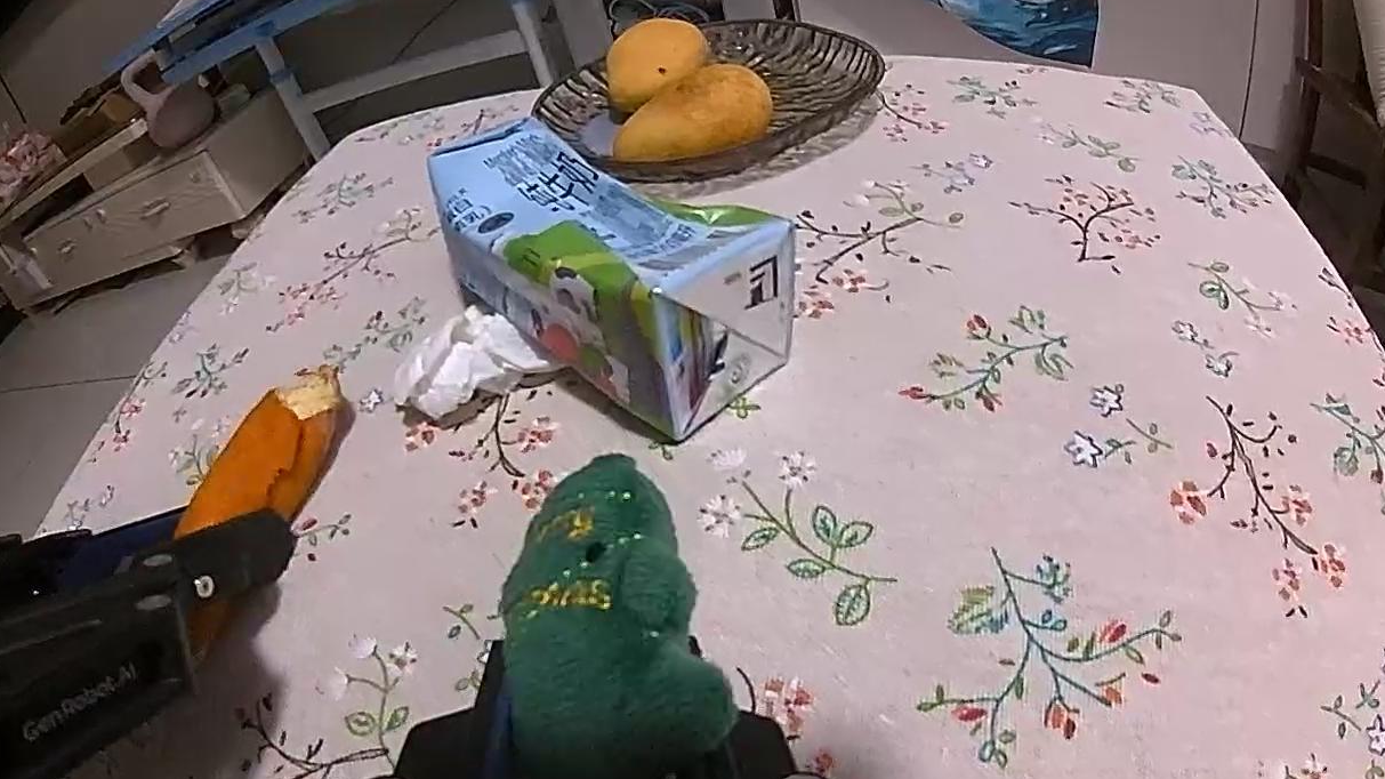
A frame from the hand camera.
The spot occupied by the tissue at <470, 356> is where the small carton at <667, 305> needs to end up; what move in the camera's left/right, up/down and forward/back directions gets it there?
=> 0.047 metres to the left, 0.001 metres down, 0.048 metres forward
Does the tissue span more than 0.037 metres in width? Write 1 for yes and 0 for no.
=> 0
